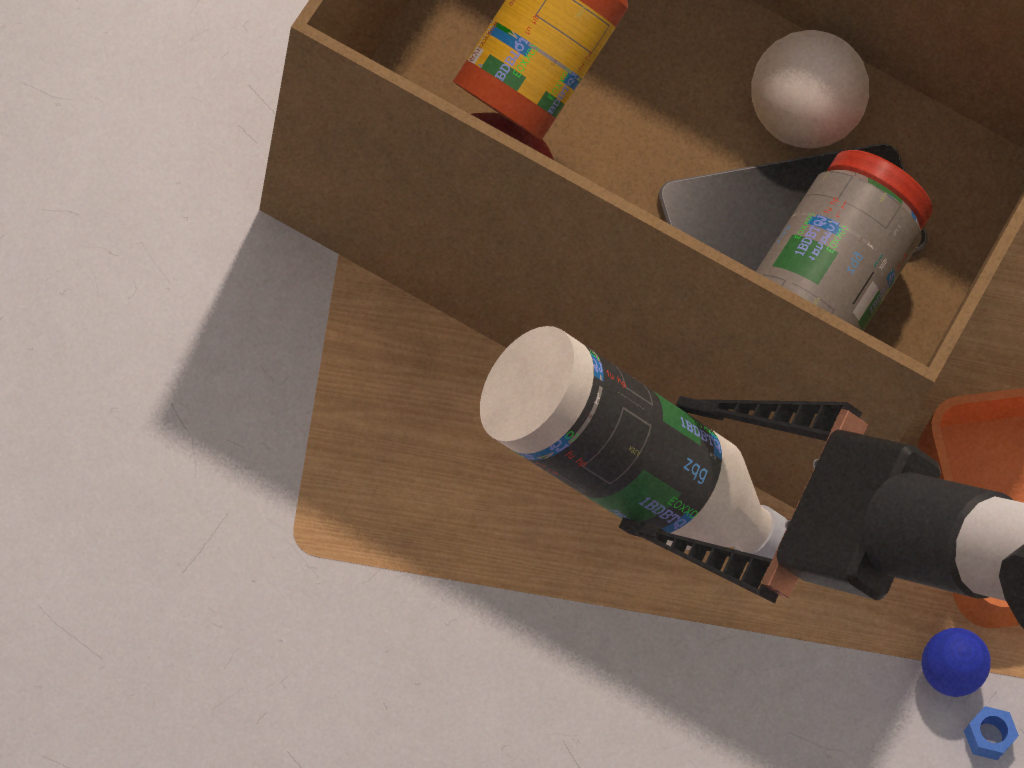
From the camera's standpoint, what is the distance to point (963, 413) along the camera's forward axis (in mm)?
2225

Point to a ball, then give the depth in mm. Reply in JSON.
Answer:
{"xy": [956, 662], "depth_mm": 2136}

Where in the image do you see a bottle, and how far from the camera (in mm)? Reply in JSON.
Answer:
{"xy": [623, 444], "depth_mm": 1915}

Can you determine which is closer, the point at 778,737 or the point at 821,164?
the point at 778,737

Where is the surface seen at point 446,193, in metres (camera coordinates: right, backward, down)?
(-0.037, -2.104, -0.107)

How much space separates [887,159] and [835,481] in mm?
500

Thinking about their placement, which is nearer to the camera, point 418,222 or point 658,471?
point 658,471

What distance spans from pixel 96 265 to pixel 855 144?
0.477 meters

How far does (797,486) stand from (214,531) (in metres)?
0.341

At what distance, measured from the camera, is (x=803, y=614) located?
7.142ft

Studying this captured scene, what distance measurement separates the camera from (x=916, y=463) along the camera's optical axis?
182.2 centimetres

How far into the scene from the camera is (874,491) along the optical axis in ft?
5.967

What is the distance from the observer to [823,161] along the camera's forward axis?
2.292 metres

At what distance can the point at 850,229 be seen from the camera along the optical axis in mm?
2186

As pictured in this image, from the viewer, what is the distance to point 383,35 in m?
2.284

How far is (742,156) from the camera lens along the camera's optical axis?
2295 mm

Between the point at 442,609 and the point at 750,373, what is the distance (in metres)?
0.226

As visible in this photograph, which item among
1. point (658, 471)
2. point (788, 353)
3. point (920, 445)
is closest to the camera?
point (658, 471)

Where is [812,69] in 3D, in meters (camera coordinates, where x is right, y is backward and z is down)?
(0.181, -2.245, -0.189)
